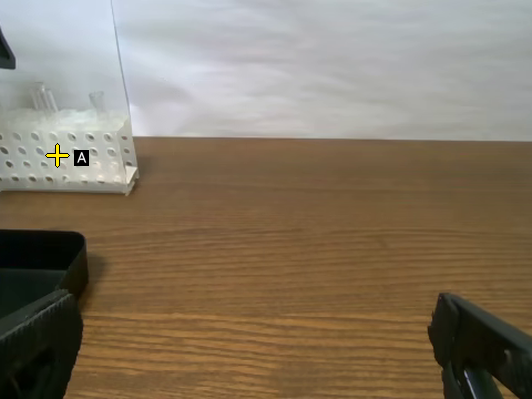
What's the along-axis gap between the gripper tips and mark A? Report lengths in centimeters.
31.7 cm forward.
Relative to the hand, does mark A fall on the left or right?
Easy: left.
